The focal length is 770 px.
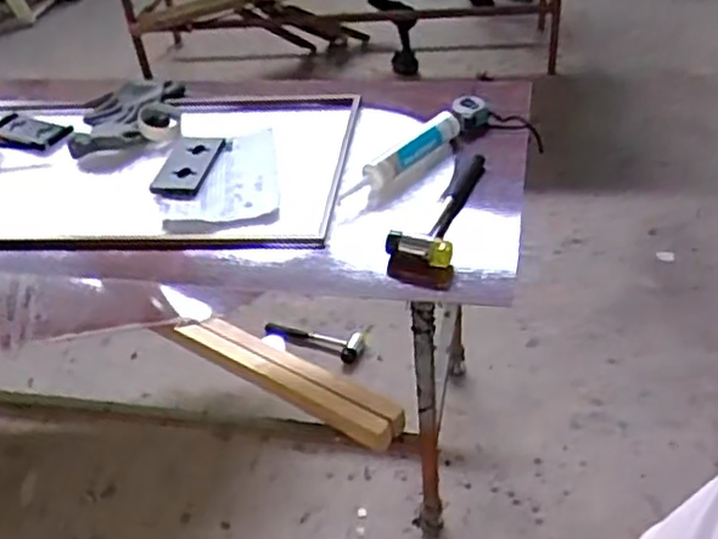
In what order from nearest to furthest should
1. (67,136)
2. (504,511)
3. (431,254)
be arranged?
(431,254)
(67,136)
(504,511)

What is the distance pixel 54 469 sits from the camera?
2003 mm

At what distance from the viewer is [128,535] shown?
5.724 ft

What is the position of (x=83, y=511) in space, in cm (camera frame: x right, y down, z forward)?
(-63.0, 55.4, 175.7)

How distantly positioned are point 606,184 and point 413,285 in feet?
4.92

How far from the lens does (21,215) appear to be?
1403mm

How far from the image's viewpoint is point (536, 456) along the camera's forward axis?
5.922 ft

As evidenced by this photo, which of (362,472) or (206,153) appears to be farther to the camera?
(362,472)

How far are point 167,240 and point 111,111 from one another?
1.593 feet

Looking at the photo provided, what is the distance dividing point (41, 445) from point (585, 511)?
1372 mm

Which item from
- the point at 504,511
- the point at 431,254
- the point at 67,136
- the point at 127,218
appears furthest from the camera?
the point at 504,511

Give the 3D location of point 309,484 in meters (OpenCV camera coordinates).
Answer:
(-0.116, 0.509, 1.811)

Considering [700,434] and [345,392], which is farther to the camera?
[700,434]

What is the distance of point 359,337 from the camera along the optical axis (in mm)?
2143

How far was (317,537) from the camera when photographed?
1.72m

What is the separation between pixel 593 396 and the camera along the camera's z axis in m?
1.93

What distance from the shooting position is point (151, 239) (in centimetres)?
128.2

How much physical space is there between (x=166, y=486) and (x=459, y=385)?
0.76 metres

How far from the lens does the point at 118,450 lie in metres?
2.04

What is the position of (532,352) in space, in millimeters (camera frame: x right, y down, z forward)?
(462, 220, 2035)

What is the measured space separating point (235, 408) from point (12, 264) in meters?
0.86

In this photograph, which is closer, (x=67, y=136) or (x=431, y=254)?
(x=431, y=254)

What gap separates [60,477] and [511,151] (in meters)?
1.44
